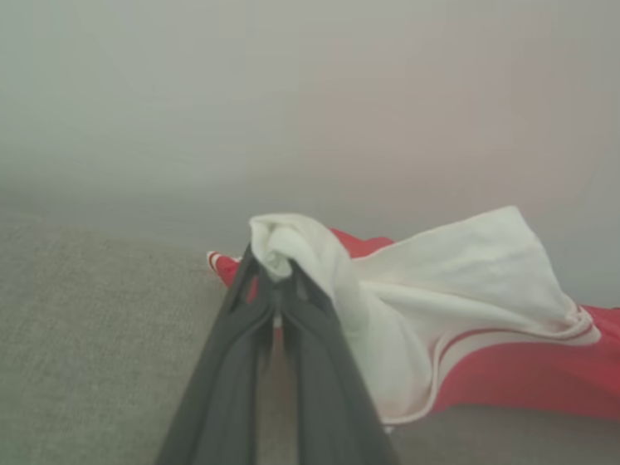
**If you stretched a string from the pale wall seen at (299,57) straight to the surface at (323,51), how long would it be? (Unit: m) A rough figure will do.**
0.02 m.

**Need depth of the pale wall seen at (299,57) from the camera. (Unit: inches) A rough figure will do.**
13 in.

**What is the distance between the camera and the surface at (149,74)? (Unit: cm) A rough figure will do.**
35 cm.

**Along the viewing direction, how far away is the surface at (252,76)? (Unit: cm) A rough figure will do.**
35 cm.

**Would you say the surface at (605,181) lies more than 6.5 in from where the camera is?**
Yes.

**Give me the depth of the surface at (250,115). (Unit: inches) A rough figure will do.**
15 in.

